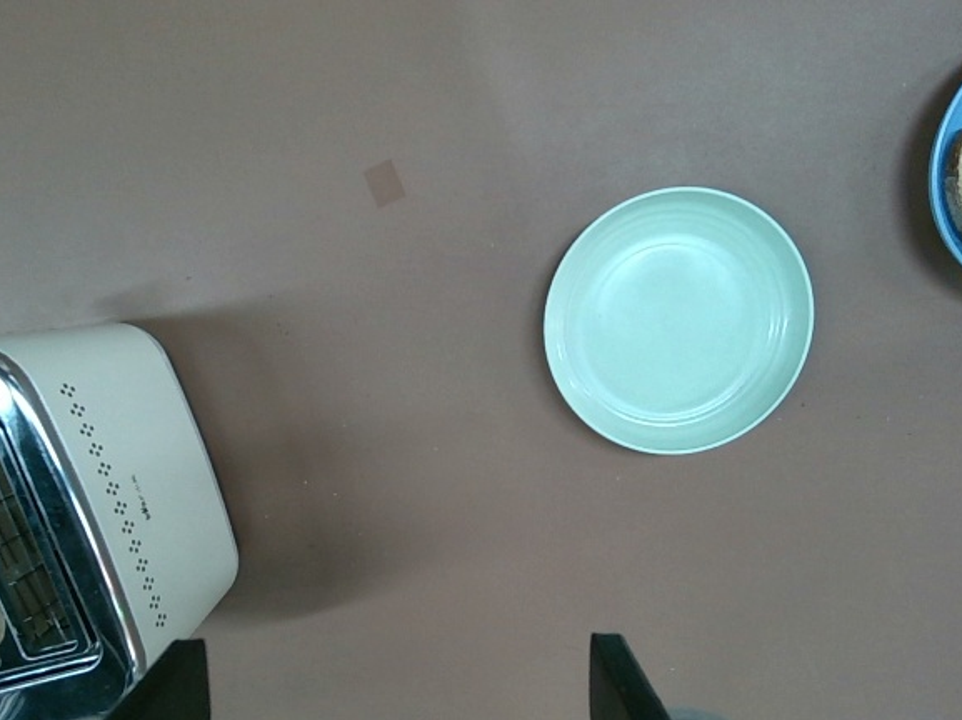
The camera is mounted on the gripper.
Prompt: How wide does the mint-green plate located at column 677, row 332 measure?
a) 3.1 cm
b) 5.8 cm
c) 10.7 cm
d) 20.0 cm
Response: d)

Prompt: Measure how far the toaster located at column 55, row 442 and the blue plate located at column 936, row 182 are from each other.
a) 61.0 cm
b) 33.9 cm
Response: a)

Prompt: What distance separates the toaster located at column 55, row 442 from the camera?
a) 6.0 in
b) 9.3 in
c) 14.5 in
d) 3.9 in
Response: c)

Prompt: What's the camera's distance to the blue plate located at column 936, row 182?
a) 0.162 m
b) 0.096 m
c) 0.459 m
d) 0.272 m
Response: c)

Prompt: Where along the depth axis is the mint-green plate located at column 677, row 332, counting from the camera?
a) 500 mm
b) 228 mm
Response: a)

